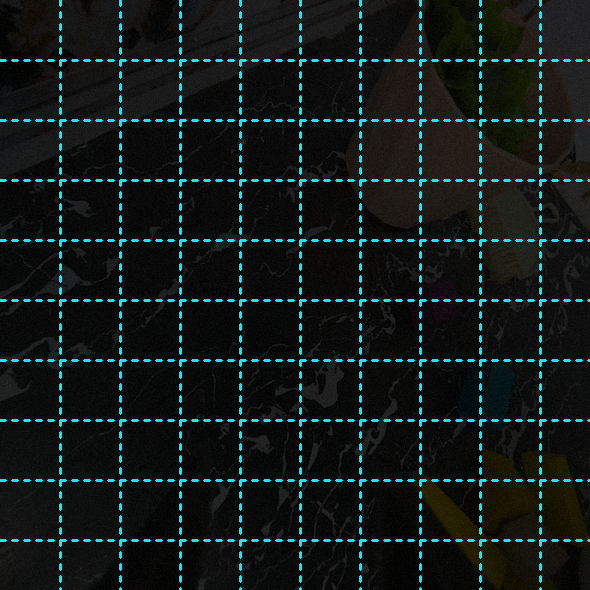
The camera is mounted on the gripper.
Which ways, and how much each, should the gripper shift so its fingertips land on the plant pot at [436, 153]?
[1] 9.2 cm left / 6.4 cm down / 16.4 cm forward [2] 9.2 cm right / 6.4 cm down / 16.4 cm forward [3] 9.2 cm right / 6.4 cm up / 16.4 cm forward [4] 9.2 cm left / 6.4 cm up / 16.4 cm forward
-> 3
